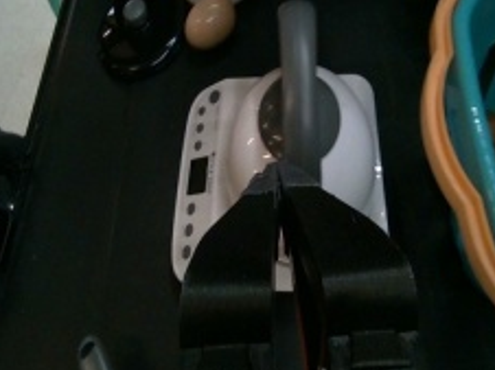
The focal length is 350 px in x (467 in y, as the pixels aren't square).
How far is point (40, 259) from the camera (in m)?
0.33
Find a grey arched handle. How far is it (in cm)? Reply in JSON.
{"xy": [296, 18], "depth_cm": 20.0}
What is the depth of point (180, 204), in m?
0.32
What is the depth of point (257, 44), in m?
0.41
